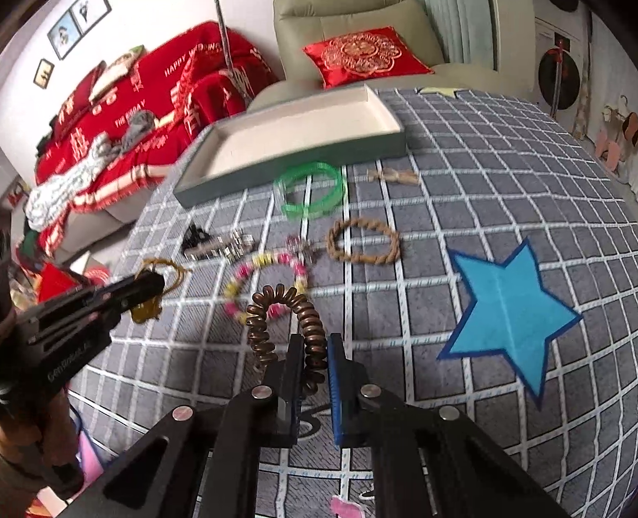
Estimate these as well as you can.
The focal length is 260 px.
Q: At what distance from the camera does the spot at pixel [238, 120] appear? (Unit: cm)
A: Roughly 40.8 cm from the viewpoint.
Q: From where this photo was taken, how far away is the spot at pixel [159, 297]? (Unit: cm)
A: I'd estimate 16.4 cm.
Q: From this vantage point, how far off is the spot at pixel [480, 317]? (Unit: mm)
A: Its depth is about 150 mm.
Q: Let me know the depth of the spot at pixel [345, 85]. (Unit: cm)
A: Roughly 75.8 cm from the viewpoint.
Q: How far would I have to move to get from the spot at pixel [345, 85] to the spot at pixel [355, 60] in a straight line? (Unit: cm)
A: Just about 12.0 cm.
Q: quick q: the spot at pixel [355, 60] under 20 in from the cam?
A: no
